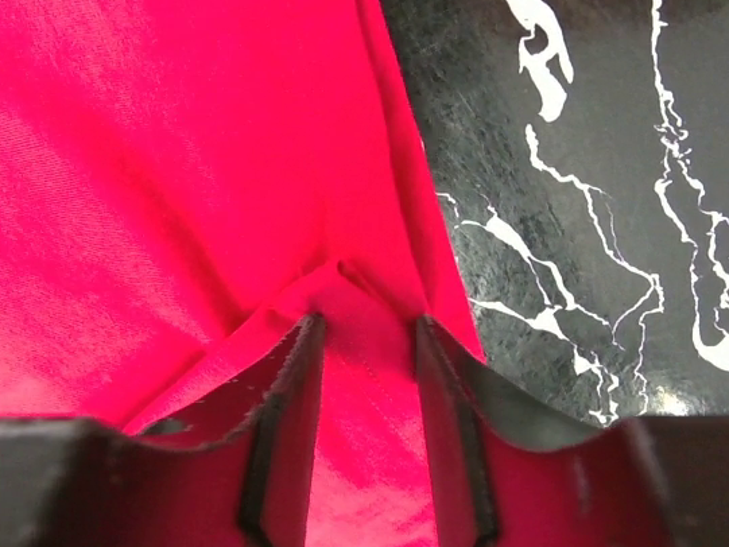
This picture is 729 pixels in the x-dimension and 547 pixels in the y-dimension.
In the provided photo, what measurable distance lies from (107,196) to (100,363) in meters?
0.048

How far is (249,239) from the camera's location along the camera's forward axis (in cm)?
14.2

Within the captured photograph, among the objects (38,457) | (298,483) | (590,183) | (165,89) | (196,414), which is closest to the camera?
(38,457)

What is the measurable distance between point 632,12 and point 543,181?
0.162ft

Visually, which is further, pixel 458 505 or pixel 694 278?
pixel 694 278

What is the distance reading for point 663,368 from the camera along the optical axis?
17.0 cm

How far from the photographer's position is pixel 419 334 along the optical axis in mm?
142

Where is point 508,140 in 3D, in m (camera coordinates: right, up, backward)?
(0.040, 0.037, -0.144)

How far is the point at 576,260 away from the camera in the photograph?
15.6cm

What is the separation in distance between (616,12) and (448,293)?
88mm

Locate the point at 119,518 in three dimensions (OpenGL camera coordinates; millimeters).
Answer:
(-19, -19, -42)

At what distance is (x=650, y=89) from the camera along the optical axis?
14.3cm

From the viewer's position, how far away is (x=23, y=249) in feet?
0.453

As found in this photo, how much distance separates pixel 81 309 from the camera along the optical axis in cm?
14.3

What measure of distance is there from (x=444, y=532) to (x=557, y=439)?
5.0cm

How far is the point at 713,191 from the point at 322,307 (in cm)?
12.0

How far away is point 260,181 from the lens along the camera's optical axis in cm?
13.7

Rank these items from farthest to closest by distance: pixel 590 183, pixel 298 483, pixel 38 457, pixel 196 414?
pixel 590 183 > pixel 298 483 > pixel 196 414 > pixel 38 457

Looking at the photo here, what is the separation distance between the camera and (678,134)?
0.147m

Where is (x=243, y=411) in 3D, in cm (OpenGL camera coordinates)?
(-1.9, -2.2, -8.3)

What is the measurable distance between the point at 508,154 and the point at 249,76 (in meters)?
0.072

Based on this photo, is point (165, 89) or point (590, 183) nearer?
point (165, 89)

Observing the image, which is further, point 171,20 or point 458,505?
point 171,20
